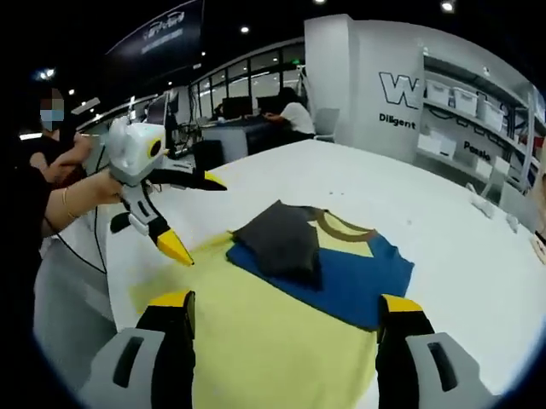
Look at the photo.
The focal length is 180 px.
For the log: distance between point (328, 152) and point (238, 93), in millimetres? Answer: 4318 millimetres
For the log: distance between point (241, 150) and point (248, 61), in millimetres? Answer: 3110 millimetres
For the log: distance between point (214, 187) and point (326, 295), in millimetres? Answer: 246 millimetres
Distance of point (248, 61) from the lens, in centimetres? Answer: 317.8 centimetres
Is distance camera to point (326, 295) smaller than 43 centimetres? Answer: yes
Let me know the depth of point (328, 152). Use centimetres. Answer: 85.4 centimetres
